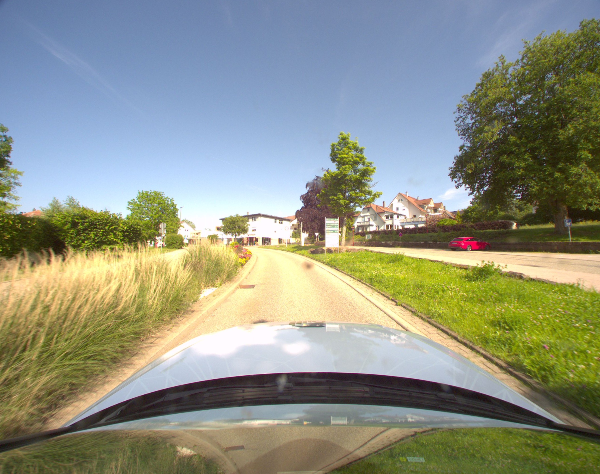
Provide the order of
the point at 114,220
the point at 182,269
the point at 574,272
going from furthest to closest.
the point at 114,220, the point at 574,272, the point at 182,269

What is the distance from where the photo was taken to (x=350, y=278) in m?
8.22

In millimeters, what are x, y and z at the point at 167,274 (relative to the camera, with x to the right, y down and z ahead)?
(-2292, 645, 3759)

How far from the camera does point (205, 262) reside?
6.17m

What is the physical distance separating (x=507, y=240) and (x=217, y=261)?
29.9 metres

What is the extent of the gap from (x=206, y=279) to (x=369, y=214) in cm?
5883

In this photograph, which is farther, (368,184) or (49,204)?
(49,204)

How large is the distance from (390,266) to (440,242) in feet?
86.2

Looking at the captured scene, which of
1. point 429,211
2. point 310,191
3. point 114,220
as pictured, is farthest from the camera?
point 429,211

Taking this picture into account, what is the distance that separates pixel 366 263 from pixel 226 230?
52.7m

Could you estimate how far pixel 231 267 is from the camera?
7295 mm

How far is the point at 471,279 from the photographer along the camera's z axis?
5867mm

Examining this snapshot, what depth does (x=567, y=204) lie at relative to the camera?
21426 mm

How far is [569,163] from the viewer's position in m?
18.7

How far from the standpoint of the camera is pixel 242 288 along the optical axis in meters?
6.85

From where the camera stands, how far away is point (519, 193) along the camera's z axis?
2287 cm

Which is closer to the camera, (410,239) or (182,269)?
(182,269)

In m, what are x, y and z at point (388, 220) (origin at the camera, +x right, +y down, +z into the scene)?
(21.27, -3.73, 56.82)

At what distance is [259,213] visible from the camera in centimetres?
6298

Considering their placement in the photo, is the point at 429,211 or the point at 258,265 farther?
the point at 429,211

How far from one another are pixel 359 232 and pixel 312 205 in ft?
53.8

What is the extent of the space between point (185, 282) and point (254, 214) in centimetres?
6184

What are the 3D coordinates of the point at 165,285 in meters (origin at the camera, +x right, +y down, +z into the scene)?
(-2.25, 0.79, 3.64)
